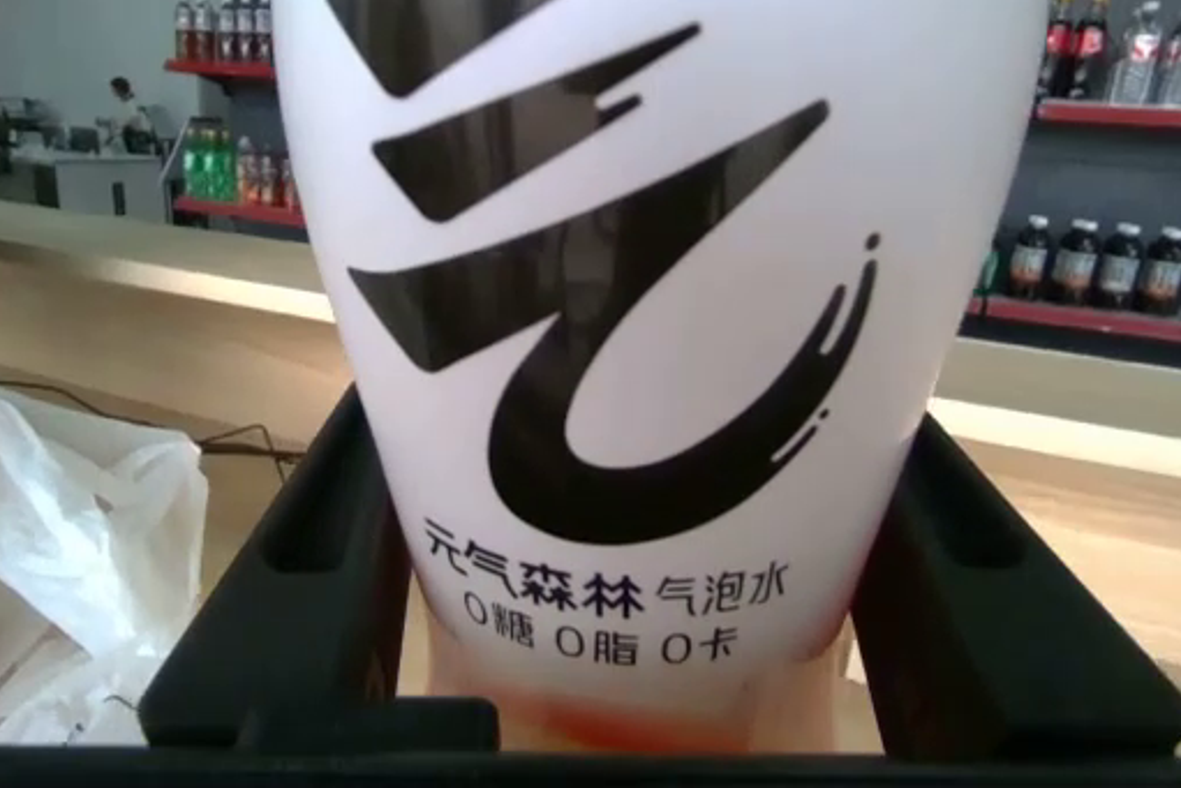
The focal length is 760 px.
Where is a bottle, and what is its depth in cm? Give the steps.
Pixel: (1031, 246)
Endpoints: (1021, 299), (1036, 215)
Size in the image = sqrt((1036 - 1021)**2 + (299 - 215)**2) = 85 px
Real size ~ 19.2 cm
Distance = focal length * real size / size in the image = 760 * 19.2 / 85 = 171.7 cm
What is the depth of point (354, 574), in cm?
7.9
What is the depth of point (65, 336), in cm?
73.3
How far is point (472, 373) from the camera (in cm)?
6.4
